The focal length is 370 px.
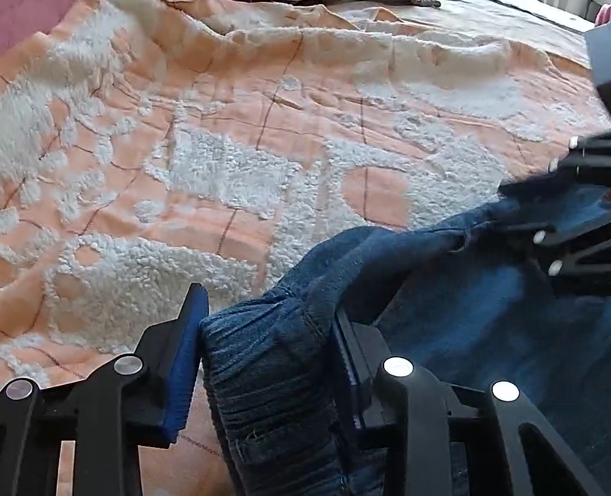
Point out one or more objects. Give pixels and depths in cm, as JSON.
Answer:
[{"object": "bed", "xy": [476, 7], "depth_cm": 73.1}]

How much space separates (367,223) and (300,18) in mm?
285

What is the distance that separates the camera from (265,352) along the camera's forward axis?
11.2 centimetres

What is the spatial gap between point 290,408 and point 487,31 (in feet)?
2.443

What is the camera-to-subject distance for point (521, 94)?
1.255 feet

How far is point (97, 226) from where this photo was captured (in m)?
0.186

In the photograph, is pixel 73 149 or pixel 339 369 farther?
pixel 73 149

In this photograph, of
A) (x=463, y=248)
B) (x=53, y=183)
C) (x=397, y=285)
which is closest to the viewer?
(x=397, y=285)

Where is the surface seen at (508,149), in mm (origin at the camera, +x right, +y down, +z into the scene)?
(190, -84, 298)

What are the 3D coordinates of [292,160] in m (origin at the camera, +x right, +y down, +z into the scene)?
(-0.008, -0.061, 0.251)

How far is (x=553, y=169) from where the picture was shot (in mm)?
199

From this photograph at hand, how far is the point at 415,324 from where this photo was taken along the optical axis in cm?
14.6

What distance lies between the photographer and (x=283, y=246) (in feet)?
0.664

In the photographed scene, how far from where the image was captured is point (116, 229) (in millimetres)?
188

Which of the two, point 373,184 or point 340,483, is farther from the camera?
point 373,184

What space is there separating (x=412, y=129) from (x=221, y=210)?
18.5 centimetres

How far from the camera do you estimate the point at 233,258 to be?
0.623 feet

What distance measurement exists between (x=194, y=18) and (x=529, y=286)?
36.5 cm
